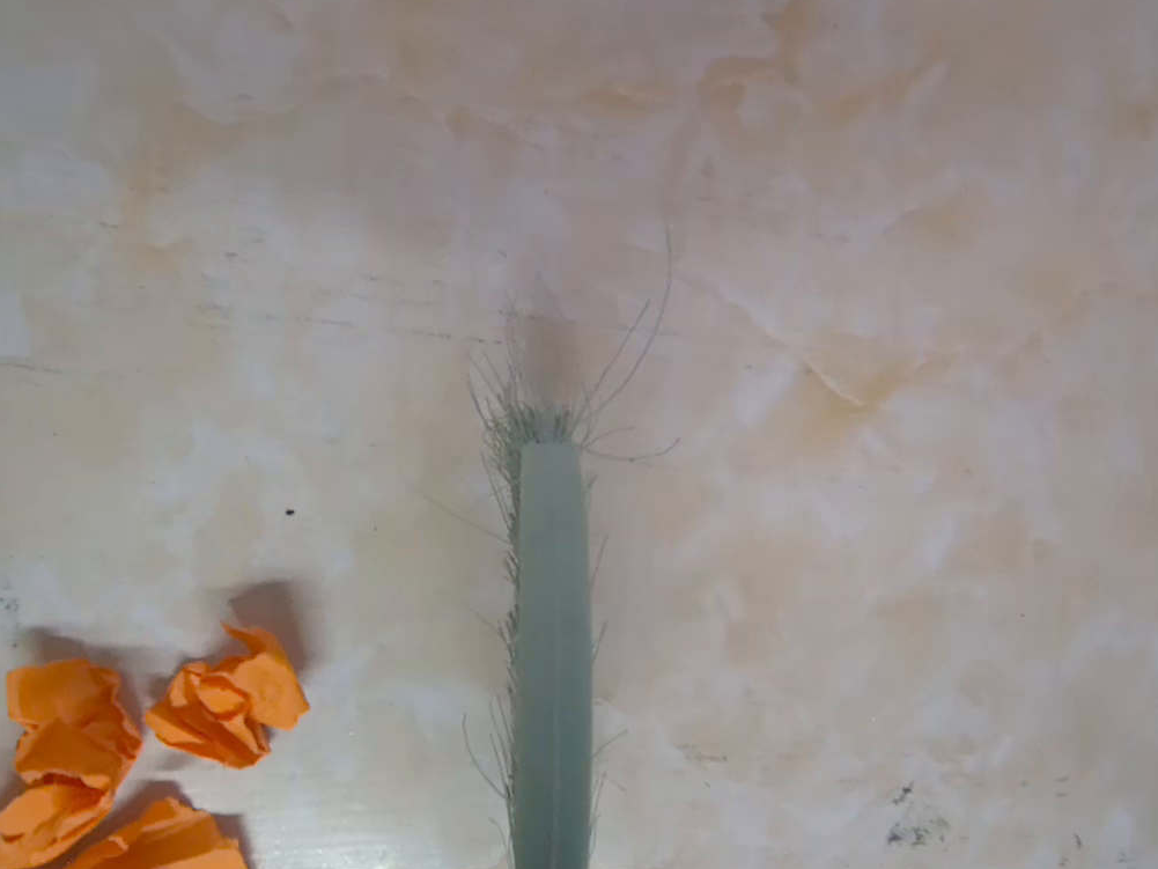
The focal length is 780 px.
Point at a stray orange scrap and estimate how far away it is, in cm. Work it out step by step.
Location: (237, 694)
Endpoints: (193, 662), (267, 740)
Span in pixels = √((267 − 193)² + (740 − 662)²) = 108 px
Actual span ≈ 2.7 cm
Depth = focal length × actual span ÷ span in pixels = 780 × 2.7 ÷ 108 = 19.5 cm
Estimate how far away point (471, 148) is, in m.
0.20
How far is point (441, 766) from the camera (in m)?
0.23
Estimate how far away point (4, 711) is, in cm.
19.8
